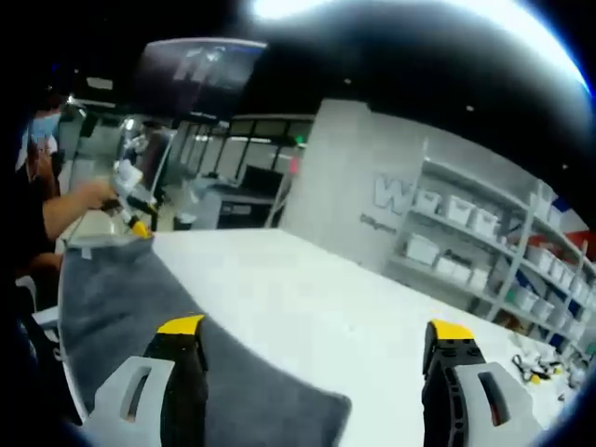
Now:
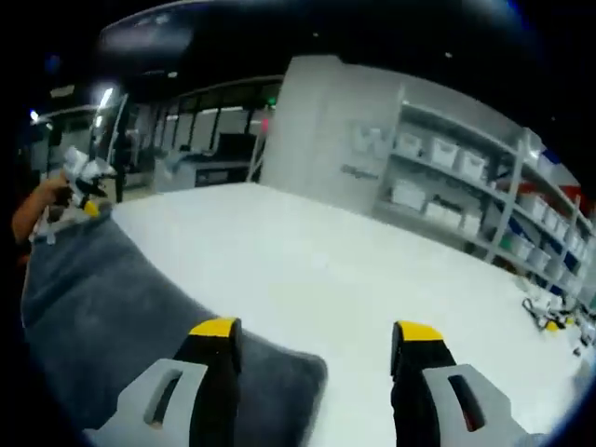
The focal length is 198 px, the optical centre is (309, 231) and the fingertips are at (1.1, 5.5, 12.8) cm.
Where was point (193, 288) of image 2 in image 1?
[238, 331]
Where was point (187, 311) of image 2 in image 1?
[243, 357]
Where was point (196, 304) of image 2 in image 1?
[247, 349]
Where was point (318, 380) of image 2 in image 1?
[341, 417]
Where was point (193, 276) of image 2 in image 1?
[232, 317]
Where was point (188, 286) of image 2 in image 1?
[232, 328]
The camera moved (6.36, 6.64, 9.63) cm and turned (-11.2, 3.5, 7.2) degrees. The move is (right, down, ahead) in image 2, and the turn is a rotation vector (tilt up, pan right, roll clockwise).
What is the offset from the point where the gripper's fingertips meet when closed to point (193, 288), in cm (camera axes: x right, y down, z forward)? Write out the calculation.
Match in image 1: (238, 331)
Lens distortion: too large to triangulate
Depth: about 25.9 cm
Right of the camera: about -17.9 cm
Down from the camera: about 8.8 cm
Offset = (right, down, depth) - fingertips = (-17.9, 8.8, 25.9) - (1.1, 5.5, 12.8) = (-19.0, 3.3, 13.1) cm
Between the fingers? no
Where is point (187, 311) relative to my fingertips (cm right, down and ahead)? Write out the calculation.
Match in image 1: (243, 357)
Lens distortion: too large to triangulate
Depth: about 20.8 cm
Right of the camera: about -15.9 cm
Down from the camera: about 10.5 cm
Offset = (right, down, depth) - fingertips = (-15.9, 10.5, 20.8) - (1.1, 5.5, 12.8) = (-17.0, 5.0, 8.0) cm
Between the fingers? no
